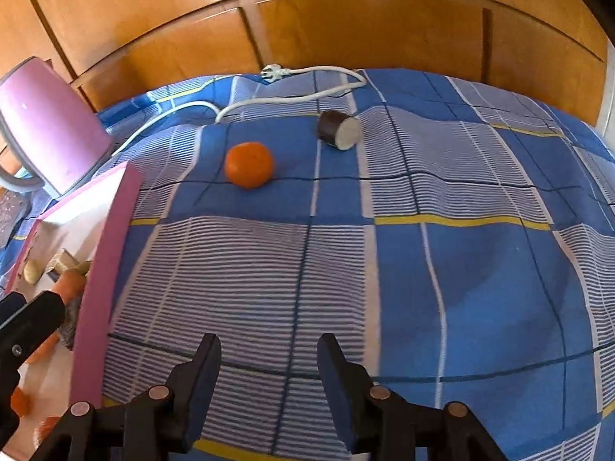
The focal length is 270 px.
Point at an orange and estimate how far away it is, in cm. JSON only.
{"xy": [248, 162], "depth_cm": 20.5}
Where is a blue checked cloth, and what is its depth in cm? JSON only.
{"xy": [460, 248], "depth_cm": 14.6}
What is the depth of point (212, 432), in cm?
12.1
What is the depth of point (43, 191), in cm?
42.4
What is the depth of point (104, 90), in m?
0.397
